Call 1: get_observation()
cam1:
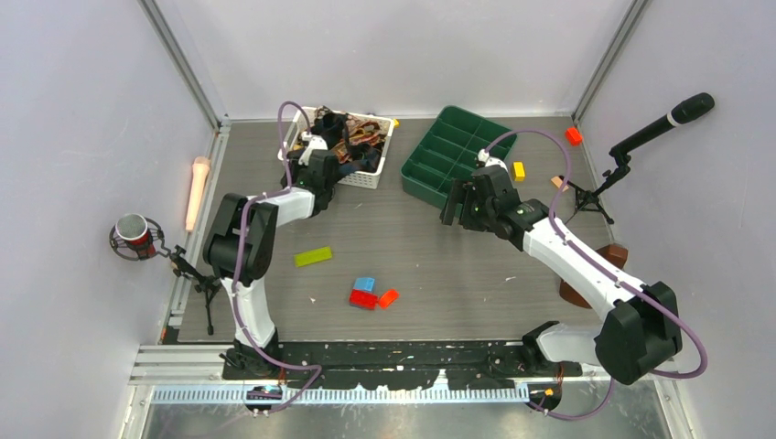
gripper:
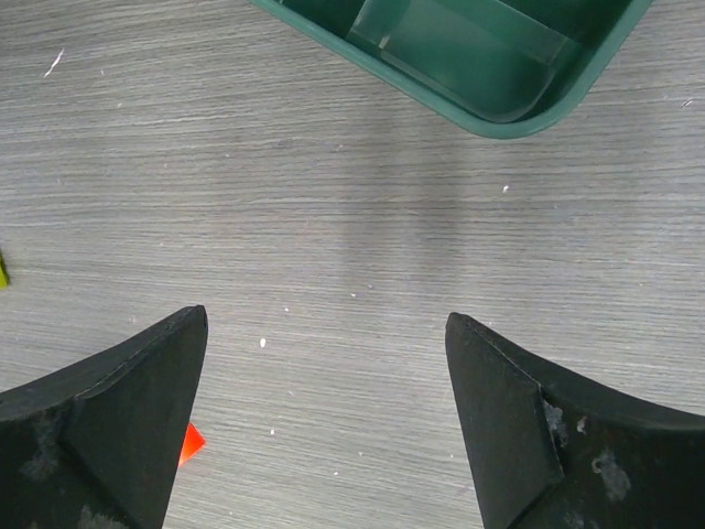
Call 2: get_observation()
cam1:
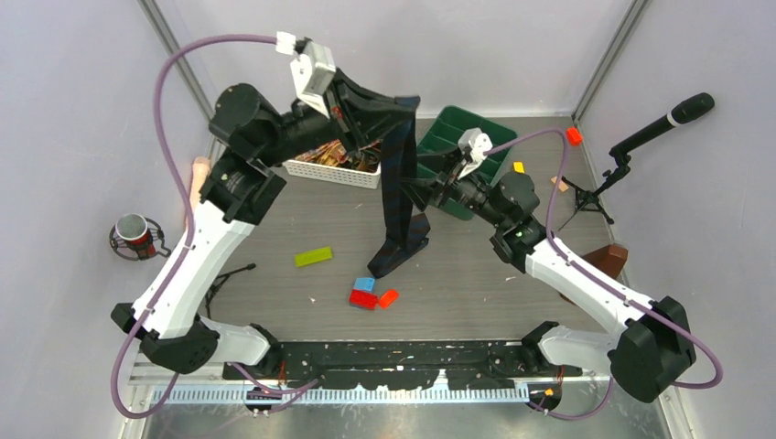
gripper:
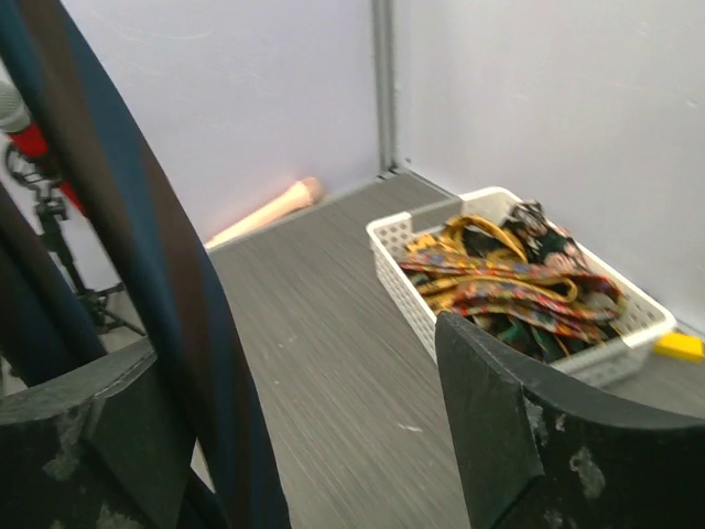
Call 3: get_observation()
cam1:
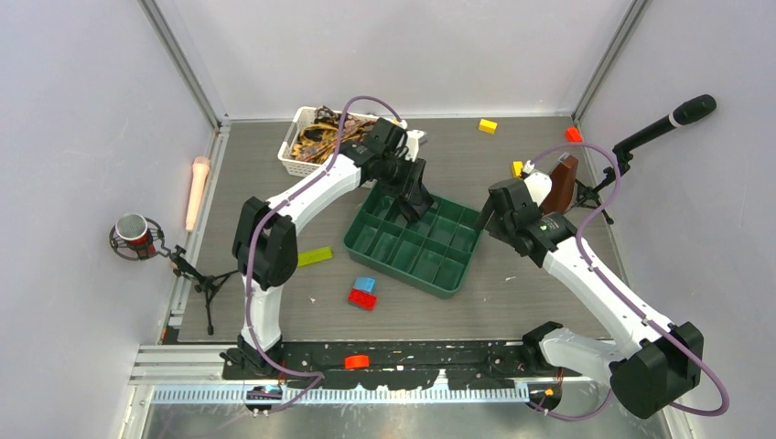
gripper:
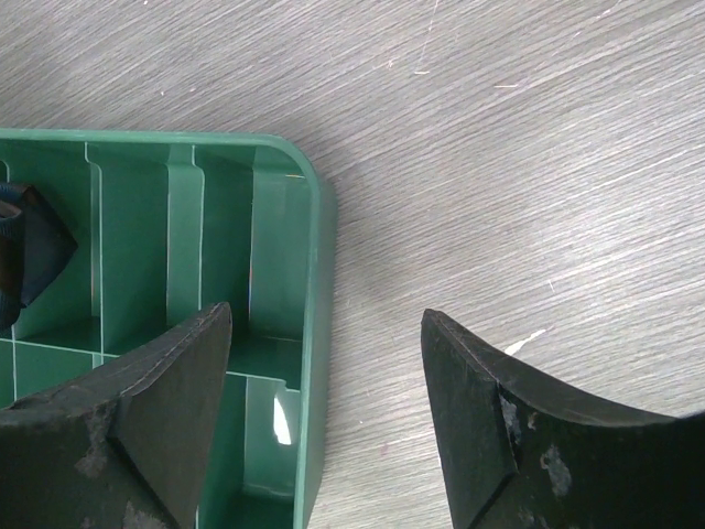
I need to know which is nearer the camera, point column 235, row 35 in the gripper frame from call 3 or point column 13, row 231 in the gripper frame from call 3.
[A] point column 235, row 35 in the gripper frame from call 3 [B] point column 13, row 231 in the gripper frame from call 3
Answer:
B
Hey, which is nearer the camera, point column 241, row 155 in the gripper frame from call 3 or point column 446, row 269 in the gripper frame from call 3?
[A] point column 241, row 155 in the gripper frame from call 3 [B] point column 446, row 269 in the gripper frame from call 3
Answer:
A
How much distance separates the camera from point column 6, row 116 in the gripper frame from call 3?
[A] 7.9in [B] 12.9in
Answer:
B
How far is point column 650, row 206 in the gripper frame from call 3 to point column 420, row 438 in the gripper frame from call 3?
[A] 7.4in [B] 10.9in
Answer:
A
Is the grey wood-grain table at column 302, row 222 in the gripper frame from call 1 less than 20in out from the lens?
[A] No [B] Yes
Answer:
B
